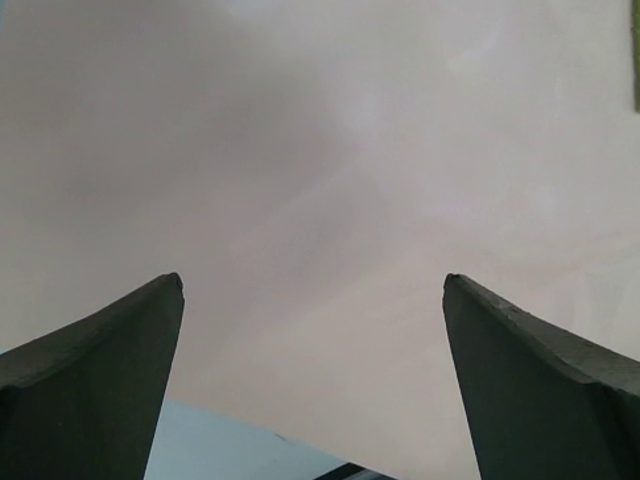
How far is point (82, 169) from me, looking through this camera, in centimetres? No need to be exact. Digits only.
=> 21
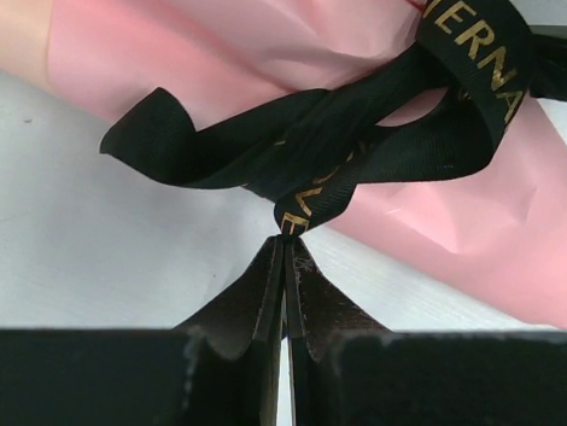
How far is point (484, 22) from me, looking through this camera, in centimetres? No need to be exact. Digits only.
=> 12
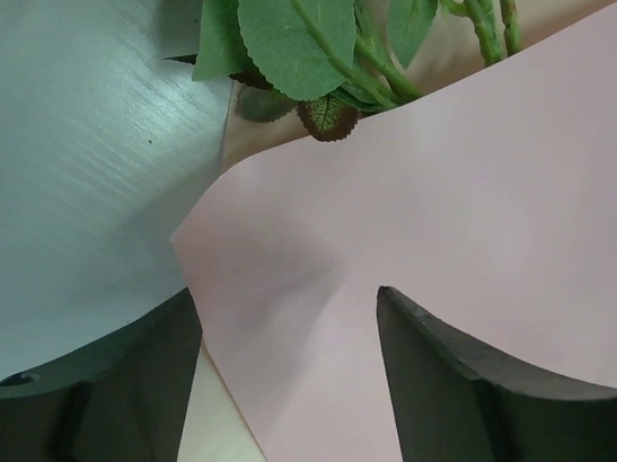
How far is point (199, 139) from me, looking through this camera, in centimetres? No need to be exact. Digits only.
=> 15
